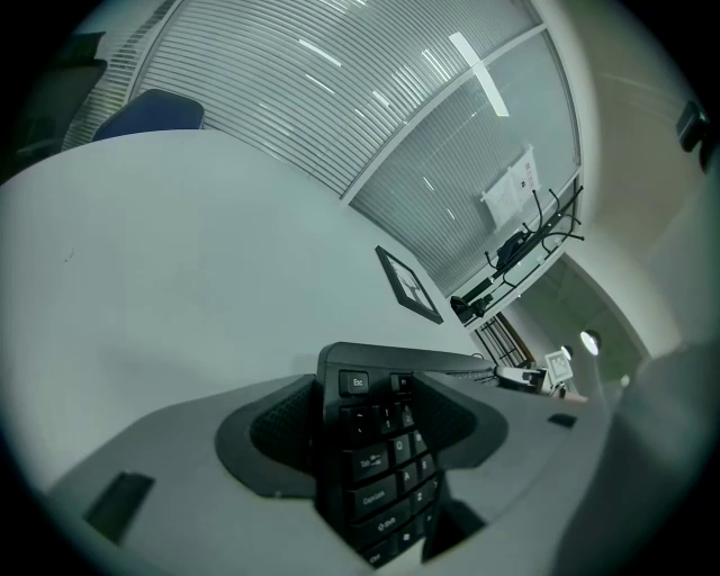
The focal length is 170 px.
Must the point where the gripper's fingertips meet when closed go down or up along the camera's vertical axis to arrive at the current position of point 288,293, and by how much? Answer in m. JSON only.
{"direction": "up", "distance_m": 0.048}

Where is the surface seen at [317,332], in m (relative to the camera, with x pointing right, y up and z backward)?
(-0.039, -0.039, -0.143)

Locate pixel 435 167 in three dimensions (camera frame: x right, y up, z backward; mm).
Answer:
(324, 535, -624)

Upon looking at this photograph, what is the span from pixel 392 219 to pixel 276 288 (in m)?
0.74

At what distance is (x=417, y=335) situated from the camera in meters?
0.27

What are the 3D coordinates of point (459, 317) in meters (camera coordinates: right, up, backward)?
(0.530, -0.167, -0.850)

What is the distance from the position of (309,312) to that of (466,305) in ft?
2.99

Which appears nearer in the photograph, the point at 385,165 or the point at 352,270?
the point at 352,270

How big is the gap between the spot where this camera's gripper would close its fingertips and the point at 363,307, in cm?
11.1

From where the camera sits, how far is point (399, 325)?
0.25 m

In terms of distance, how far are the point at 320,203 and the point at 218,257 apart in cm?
35.4

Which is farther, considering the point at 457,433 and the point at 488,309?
the point at 488,309

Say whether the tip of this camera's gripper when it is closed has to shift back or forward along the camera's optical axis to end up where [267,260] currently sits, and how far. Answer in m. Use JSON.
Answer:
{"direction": "forward", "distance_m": 0.047}

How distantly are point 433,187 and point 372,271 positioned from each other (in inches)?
25.59

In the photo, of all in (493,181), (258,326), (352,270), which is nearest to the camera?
(258,326)

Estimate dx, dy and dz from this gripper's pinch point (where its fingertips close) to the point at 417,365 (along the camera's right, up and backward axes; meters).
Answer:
(0.035, -0.008, -0.013)

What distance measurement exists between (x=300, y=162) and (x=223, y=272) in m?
0.62

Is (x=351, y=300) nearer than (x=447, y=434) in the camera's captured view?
No

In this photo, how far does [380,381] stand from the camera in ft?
0.34

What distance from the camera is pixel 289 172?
1.469ft

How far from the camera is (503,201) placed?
2.503 feet

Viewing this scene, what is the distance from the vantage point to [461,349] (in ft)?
1.24

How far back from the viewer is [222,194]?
0.17m

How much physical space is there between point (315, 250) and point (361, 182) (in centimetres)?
52.3

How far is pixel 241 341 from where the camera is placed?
9.3cm

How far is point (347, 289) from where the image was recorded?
21.9cm

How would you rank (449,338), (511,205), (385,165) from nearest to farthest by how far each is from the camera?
(449,338), (385,165), (511,205)
